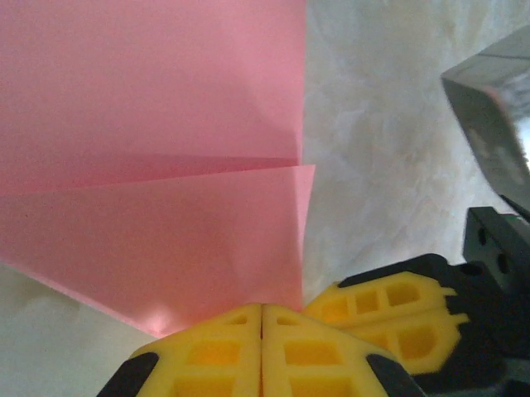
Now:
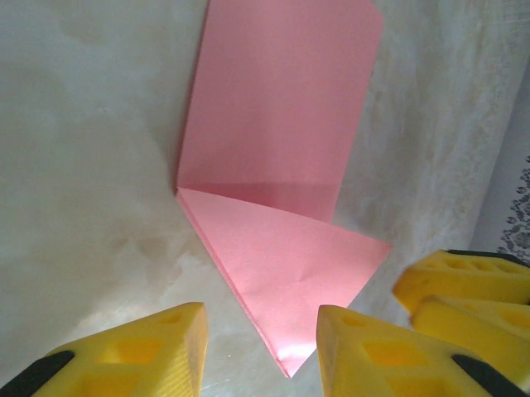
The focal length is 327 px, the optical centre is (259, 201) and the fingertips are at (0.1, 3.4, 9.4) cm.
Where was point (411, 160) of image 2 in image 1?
[416, 39]
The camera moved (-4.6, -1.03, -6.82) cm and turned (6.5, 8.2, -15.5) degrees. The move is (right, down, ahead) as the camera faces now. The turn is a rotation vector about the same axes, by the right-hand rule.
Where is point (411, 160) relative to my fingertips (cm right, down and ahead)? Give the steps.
Match in image 1: (416, 39)
Lens distortion: small
Without the rotation = (416, 39) rotated by (-6.5, -8.2, 15.5) degrees = (386, 127)
Parallax in y = 127 - 160 = -33 px
Pixels from centre = 127 - 201 = -74 px
Depth = (focal length * move down - pixels from centre * move ahead) / parallax = (327 * (-1.03) - (-74) * (-6.82)) / (-33) = (-336.81 - 504.68) / (-33) = -841.49 / (-33) = 25.5 cm
Right of the camera = (x - centre x) * depth / focal length = (411 - 259) * 25.5 / 327 = 11.9 cm
Down from the camera = (y - centre y) * depth / focal length = (160 - 201) * 25.5 / 327 = -3.2 cm
Offset = (right, down, depth) - fingertips = (11.9, -3.2, 25.5) - (0.1, 3.4, 9.4) = (11.8, -6.6, 16.1) cm
Between the fingers? no
